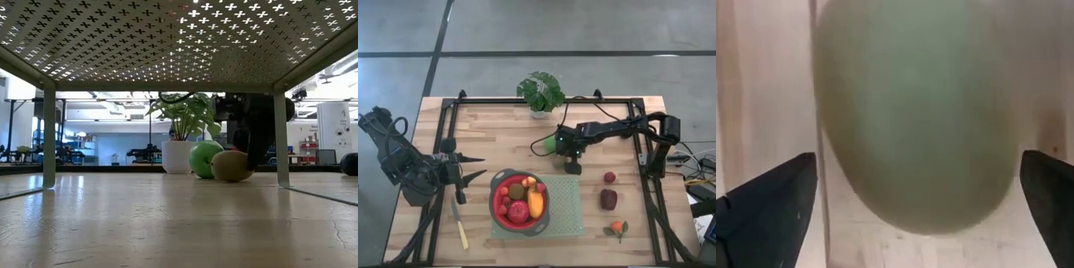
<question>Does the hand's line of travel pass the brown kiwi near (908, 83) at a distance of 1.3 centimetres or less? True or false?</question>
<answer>false</answer>
